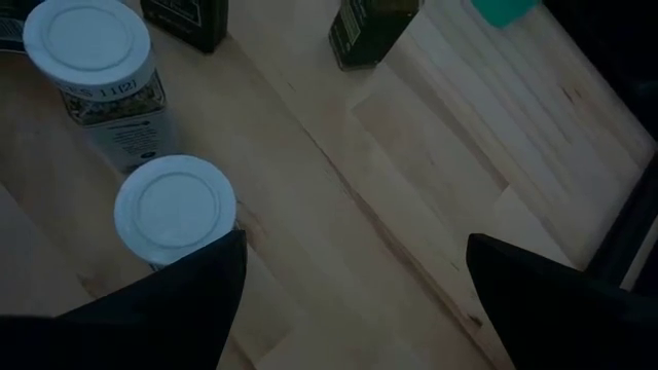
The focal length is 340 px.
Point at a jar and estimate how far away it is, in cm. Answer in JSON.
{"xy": [85, 35], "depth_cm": 13.7}
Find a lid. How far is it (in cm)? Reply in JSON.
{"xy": [175, 206], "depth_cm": 13.1}
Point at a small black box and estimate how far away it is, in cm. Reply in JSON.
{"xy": [192, 20], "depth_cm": 23.6}
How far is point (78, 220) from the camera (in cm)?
21.0
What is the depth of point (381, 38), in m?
0.270
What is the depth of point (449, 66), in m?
0.349
